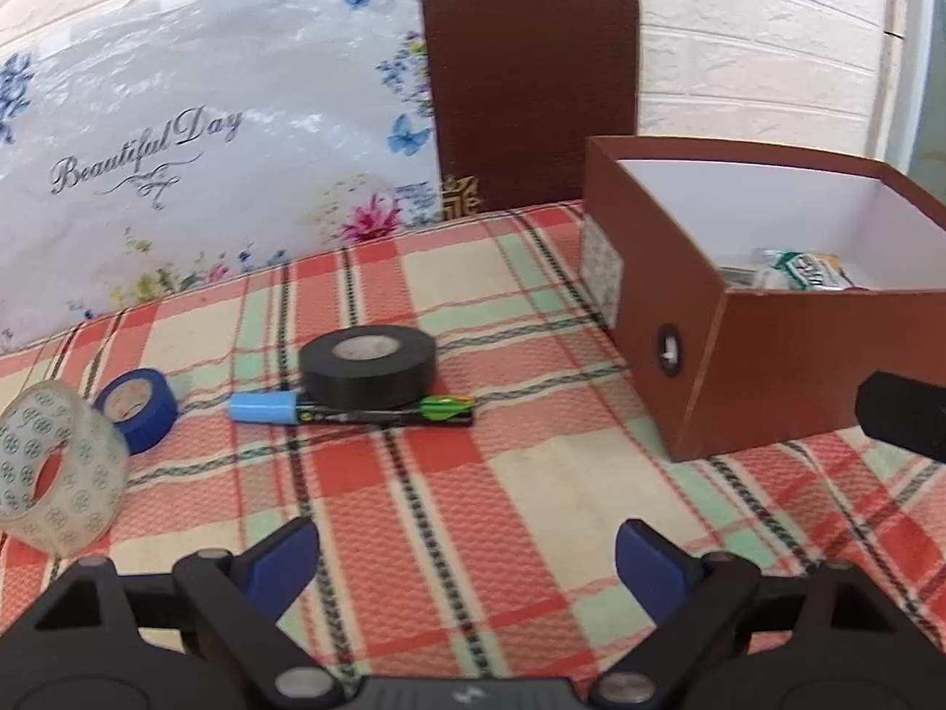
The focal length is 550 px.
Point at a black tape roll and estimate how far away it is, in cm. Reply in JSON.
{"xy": [366, 366], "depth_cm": 26.9}
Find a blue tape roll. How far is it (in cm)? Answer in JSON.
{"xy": [139, 402], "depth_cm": 27.6}
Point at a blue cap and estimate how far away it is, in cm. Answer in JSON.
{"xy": [249, 405], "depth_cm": 27.8}
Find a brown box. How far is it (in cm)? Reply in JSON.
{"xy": [756, 366], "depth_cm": 21.0}
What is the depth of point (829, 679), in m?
0.050
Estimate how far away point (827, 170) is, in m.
0.326
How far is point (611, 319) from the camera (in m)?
0.321
